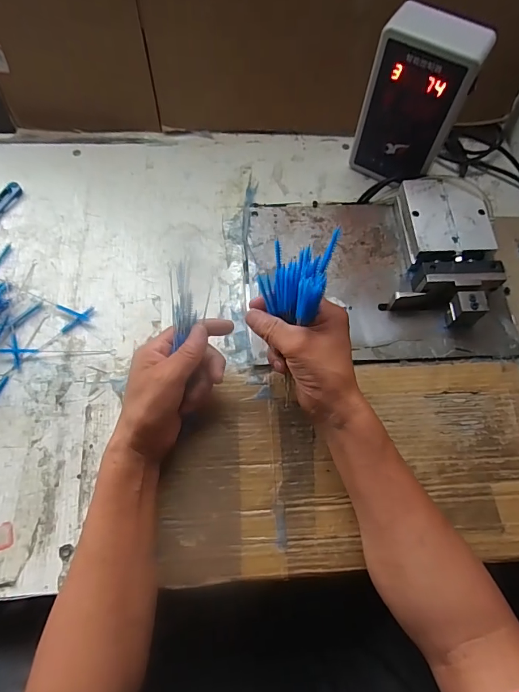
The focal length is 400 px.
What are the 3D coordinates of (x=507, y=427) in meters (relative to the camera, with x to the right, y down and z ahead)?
(0.275, 0.091, 0.431)

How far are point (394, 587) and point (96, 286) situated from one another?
458 mm

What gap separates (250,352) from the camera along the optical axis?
457 millimetres

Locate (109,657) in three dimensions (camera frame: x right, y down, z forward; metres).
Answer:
(-0.117, 0.242, 0.301)

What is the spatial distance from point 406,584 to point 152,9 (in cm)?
70.3

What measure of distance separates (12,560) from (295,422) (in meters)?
0.307

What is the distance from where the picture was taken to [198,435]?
420mm

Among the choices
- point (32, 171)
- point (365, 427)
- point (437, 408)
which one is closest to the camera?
point (365, 427)

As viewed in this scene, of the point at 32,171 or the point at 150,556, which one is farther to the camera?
the point at 32,171

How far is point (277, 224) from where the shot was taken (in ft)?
1.745

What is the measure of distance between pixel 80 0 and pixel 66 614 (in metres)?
0.680

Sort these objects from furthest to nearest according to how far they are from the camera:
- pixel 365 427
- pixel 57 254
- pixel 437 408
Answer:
pixel 57 254
pixel 437 408
pixel 365 427

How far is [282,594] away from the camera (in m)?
0.504

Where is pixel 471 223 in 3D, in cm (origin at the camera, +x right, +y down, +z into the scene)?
(26.0, -14.9, 48.7)

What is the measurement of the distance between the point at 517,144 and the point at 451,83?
255 millimetres

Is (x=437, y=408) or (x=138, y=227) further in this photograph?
(x=138, y=227)

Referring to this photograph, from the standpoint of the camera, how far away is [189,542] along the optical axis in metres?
0.381

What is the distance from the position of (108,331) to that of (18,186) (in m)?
0.264

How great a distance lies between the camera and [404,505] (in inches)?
13.04

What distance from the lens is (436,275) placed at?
0.452 meters

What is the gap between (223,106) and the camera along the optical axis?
0.620 m

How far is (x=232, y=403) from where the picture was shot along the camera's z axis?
1.428ft

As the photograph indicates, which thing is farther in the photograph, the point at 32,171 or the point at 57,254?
the point at 32,171
